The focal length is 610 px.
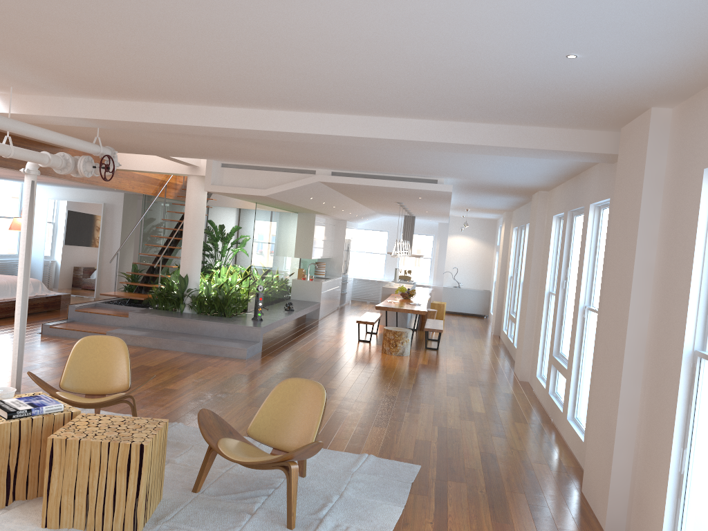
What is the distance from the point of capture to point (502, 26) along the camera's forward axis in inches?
110

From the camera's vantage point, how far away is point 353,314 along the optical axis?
14828 millimetres

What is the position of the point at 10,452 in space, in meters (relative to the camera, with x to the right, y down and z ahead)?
(-2.03, 1.10, 3.62)

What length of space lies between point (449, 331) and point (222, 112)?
909cm

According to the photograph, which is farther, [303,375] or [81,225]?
[81,225]

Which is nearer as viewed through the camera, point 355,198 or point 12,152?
point 12,152

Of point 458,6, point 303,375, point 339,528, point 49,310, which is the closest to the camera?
point 458,6

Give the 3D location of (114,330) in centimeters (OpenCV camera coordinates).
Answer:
(-349, 94, 892)

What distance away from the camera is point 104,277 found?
532 inches

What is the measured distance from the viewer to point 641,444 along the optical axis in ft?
12.7

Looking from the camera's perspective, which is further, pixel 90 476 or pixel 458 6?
pixel 90 476

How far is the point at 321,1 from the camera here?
2.69 meters

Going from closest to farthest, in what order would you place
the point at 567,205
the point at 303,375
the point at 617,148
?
the point at 617,148, the point at 567,205, the point at 303,375

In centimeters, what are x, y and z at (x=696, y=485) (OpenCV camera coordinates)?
(180, 116, 323)

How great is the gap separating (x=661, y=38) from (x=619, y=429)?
2481 millimetres

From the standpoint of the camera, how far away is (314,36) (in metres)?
3.17

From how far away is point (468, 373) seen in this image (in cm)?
895

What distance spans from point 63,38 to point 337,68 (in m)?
1.62

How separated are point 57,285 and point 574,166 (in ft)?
37.9

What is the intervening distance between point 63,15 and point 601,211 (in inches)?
190

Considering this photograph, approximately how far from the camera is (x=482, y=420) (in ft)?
21.3

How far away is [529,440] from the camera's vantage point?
595cm

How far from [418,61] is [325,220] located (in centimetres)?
1104
